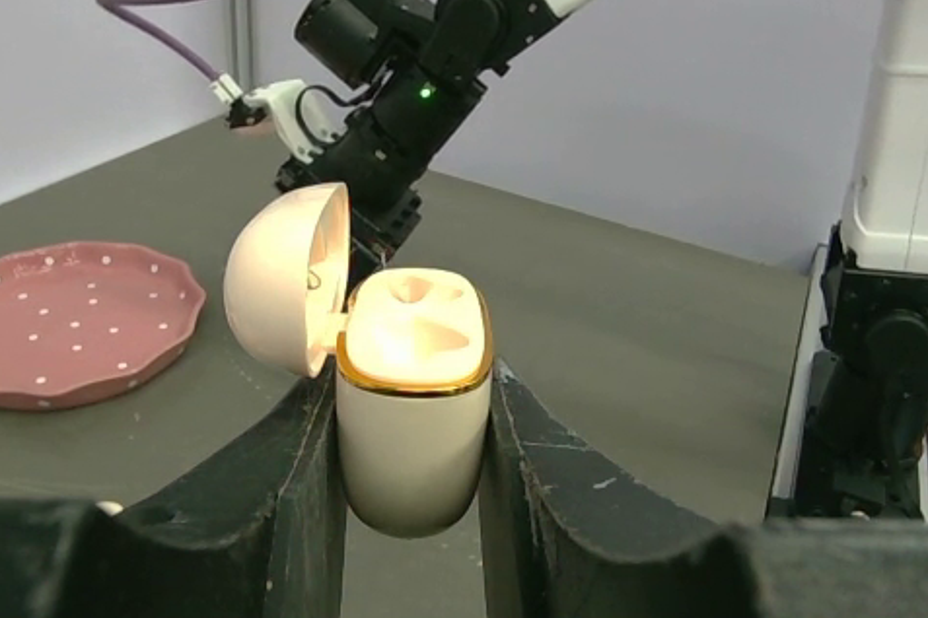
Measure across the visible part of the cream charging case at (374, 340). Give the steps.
Actual size ≈ 5.1 cm
Edge pixels: (278, 198), (474, 488)
Size in the image = sqrt((474 - 278)^2 + (488 - 198)^2) = 350 px
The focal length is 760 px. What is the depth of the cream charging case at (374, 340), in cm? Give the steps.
Depth = focal length * actual size / size in the image = 760 * 5.1 / 350 = 11.1 cm
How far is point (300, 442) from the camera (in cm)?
9.9
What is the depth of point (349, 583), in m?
0.40
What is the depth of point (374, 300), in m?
0.12
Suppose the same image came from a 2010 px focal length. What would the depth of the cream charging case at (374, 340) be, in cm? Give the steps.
Depth = focal length * actual size / size in the image = 2010 * 5.1 / 350 = 29.3 cm
